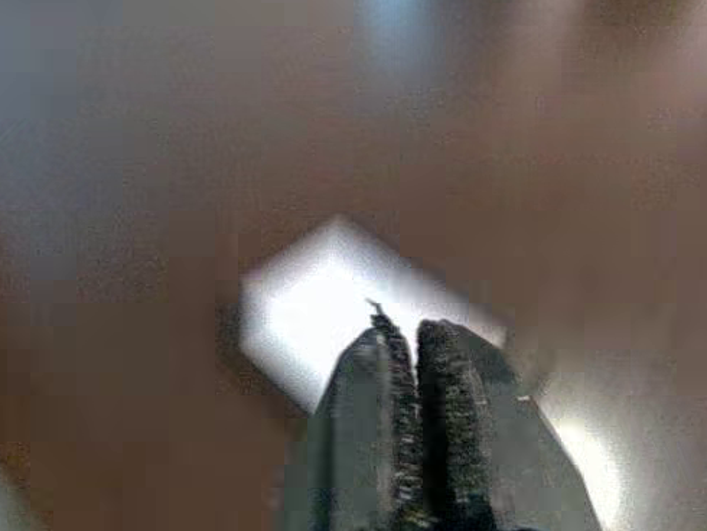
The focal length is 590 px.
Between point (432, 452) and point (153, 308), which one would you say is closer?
point (432, 452)

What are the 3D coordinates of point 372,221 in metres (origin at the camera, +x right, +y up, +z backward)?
(0.007, 0.016, -0.224)

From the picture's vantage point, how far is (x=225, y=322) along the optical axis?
0.606ft

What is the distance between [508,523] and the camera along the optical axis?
6.5 centimetres

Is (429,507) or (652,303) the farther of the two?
(652,303)

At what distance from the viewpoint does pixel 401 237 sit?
21.8 centimetres

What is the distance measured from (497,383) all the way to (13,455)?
13.2 cm

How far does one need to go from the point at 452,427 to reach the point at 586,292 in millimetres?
140

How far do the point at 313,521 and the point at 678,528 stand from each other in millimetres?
115

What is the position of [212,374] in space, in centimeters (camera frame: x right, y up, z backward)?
(-4.1, -3.2, -17.0)

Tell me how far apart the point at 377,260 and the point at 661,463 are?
0.346 feet

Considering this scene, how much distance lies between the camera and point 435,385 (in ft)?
0.28

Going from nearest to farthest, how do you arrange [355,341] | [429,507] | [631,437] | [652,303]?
1. [429,507]
2. [355,341]
3. [631,437]
4. [652,303]

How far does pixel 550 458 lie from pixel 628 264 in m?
0.15

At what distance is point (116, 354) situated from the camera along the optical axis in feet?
0.58

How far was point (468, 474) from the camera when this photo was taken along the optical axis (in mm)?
69

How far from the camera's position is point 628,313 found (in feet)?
0.63

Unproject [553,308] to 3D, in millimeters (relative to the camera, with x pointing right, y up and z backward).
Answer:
(66, -14, -193)

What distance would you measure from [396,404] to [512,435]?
0.052ft

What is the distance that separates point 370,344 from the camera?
97mm

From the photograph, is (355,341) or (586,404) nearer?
(355,341)

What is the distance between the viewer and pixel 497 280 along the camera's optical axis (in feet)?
0.66

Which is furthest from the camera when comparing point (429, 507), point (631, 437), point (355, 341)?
point (631, 437)
